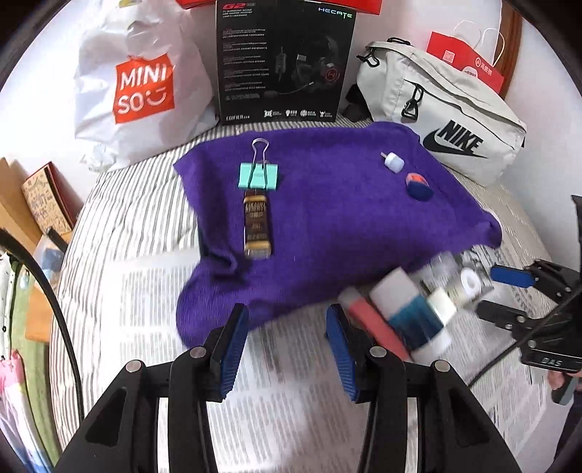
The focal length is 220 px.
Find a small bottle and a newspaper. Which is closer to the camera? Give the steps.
Small bottle: pixel (257, 237), depth ≈ 19.0 cm
Newspaper: pixel (287, 416), depth ≈ 12.5 cm
Depths: 12.5 < 19.0
Closer to the camera: newspaper
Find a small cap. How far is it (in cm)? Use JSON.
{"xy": [393, 161], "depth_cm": 26.5}
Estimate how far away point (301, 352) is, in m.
0.154
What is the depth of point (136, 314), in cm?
15.5
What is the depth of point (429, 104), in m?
0.251
